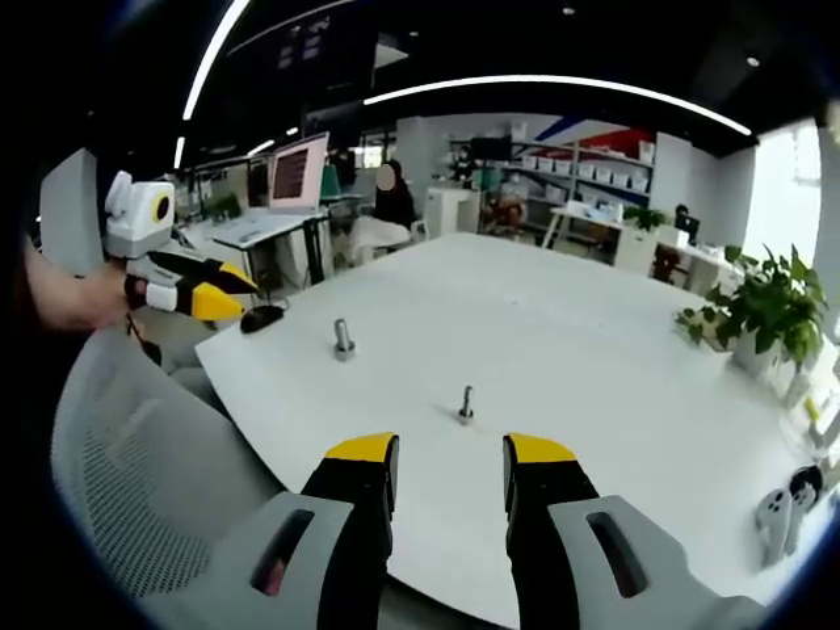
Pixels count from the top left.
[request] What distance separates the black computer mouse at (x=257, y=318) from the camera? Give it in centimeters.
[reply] 51.1
